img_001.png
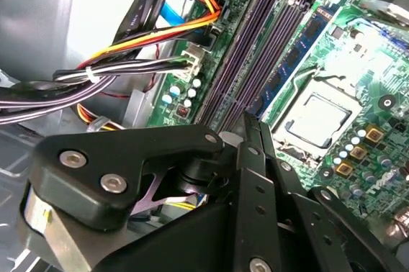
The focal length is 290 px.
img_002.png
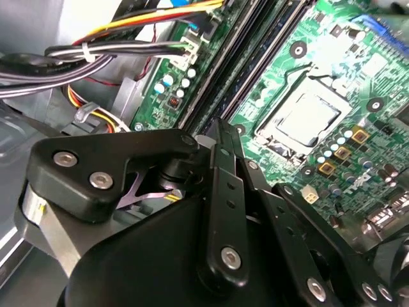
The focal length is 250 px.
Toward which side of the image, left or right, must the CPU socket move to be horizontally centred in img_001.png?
Left

